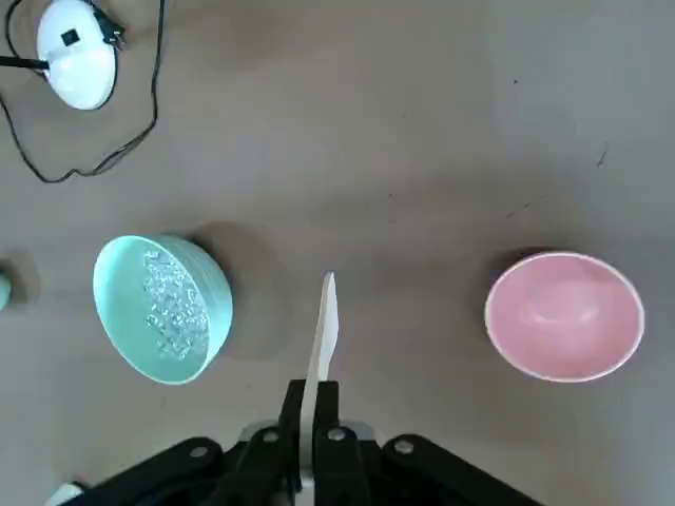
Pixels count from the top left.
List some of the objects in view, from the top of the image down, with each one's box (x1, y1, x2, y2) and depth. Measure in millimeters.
1. white oval device: [37, 0, 117, 110], 533 mm
2. mint green bowl: [93, 235, 233, 385], 562 mm
3. pink bowl: [485, 252, 644, 383], 382 mm
4. mint green bowl: [0, 273, 12, 310], 793 mm

